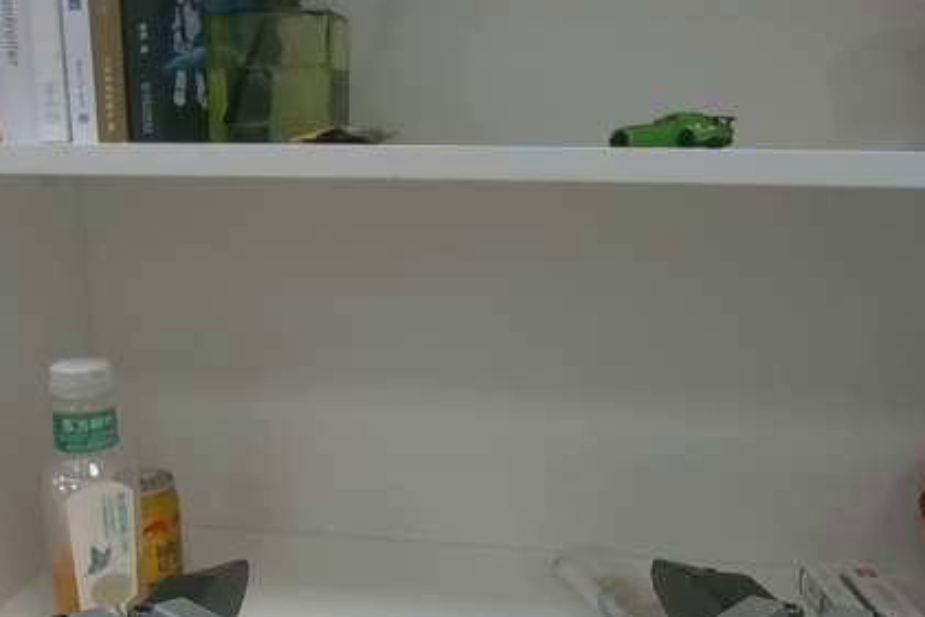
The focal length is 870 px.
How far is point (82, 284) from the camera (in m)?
0.764
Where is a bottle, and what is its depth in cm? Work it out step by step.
Location: (88, 481)
Endpoints: (45, 485), (135, 485)
Size in the image = 135 - 45 = 90 px
True size ≈ 5.8 cm
Distance = focal length × true size / size in the image = 870 × 5.8 / 90 = 56.1 cm
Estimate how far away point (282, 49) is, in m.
0.575
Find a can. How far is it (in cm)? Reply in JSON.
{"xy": [163, 554], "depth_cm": 67.0}
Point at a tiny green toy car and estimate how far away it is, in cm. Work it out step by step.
Location: (675, 130)
Endpoints: (616, 129), (732, 129)
Size in the image = 732 - 616 = 116 px
True size ≈ 7.5 cm
Distance = focal length × true size / size in the image = 870 × 7.5 / 116 = 56.2 cm
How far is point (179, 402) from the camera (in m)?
0.788
